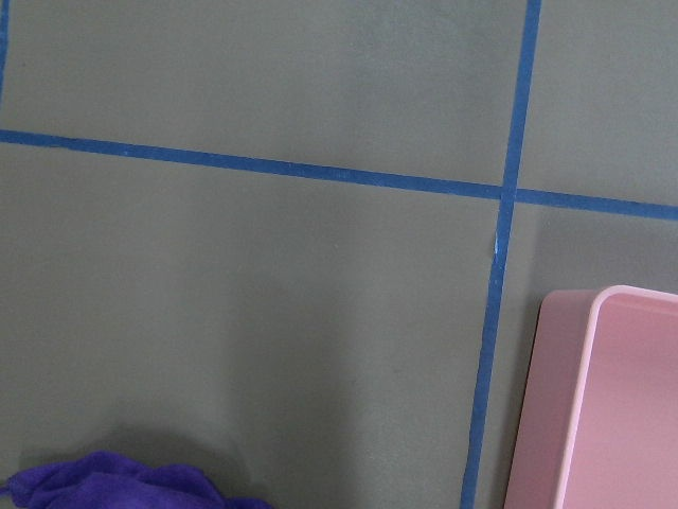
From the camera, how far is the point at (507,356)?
It's 35.3 cm away.
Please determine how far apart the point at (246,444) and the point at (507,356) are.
The distance is about 20.4 cm.
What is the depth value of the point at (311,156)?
It's 36.3 cm away.
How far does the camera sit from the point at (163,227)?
The depth is 37.1 cm.
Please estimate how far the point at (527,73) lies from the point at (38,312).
My estimate is 40.8 cm.
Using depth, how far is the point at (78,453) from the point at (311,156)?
Just about 29.0 cm.
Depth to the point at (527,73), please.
Estimated at 35.1 cm.
